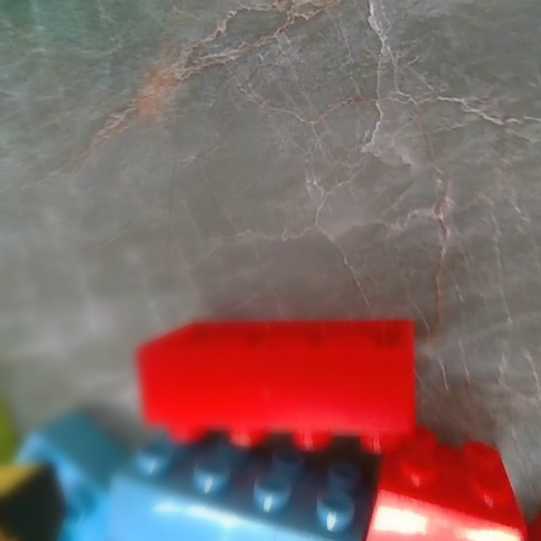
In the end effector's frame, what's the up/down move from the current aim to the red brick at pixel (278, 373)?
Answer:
up: 0.01 m
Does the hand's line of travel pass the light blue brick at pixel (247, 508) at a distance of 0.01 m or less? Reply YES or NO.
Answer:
NO
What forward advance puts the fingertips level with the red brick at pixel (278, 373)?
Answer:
0.02 m
